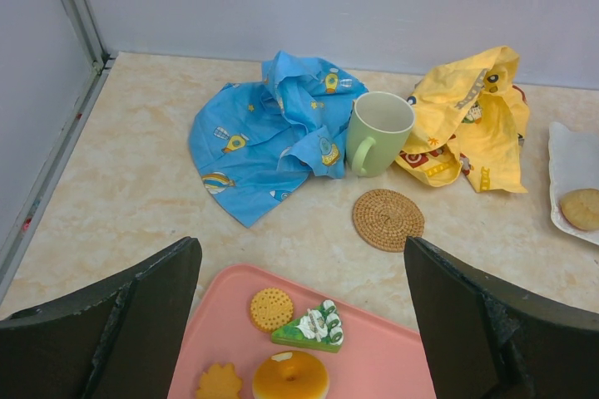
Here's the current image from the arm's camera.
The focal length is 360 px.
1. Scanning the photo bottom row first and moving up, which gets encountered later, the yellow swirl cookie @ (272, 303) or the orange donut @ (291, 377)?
the yellow swirl cookie
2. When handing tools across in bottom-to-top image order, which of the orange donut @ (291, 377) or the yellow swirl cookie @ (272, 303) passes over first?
the orange donut
